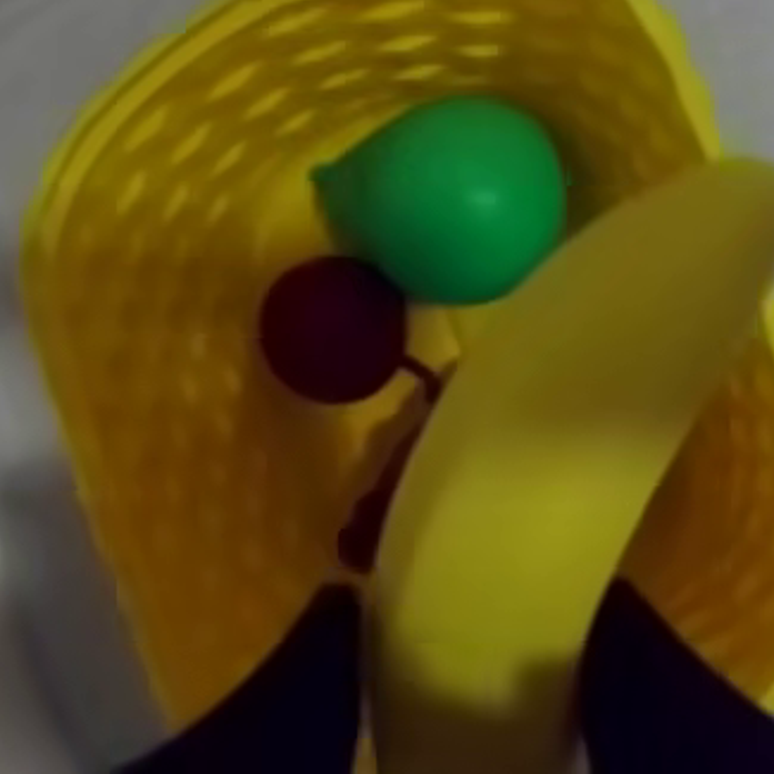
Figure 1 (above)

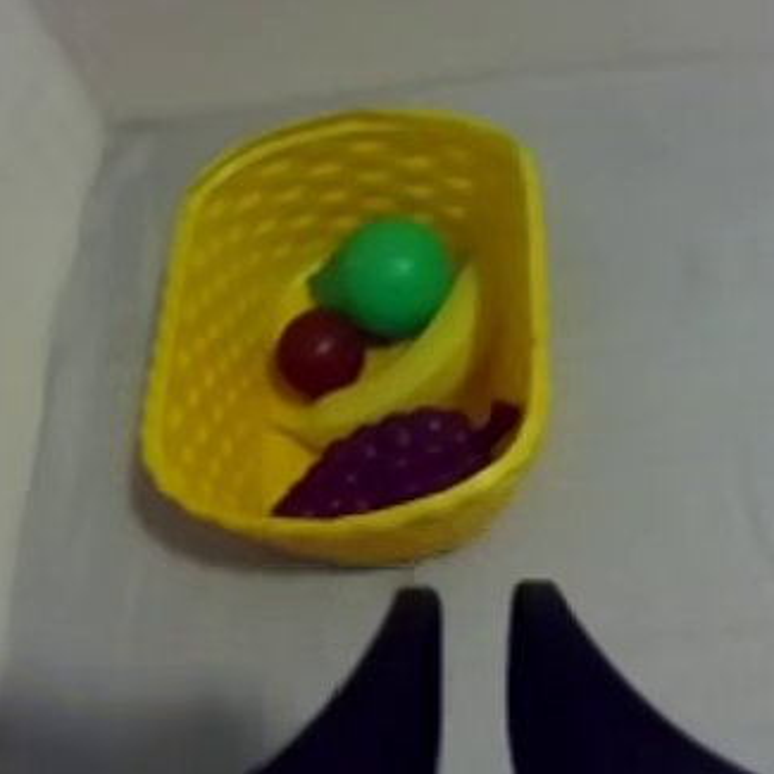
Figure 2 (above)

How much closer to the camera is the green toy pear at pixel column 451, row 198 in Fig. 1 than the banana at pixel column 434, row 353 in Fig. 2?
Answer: 0.220 meters
